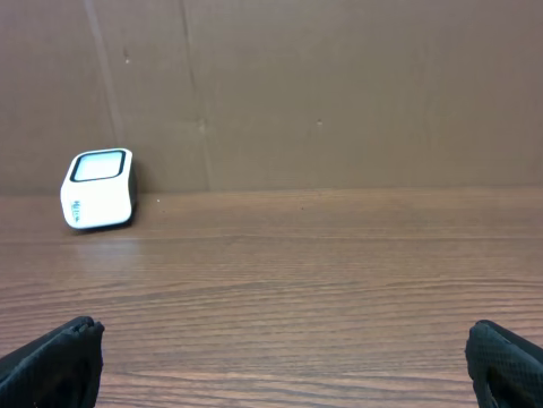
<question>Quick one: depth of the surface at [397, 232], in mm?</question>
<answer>about 486mm</answer>
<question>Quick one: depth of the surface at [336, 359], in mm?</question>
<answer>about 309mm</answer>
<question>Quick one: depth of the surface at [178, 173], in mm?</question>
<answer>about 654mm</answer>
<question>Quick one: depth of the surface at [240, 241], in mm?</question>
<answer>about 495mm</answer>
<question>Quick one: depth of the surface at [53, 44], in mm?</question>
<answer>about 577mm</answer>
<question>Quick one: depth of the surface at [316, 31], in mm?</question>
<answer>about 532mm</answer>
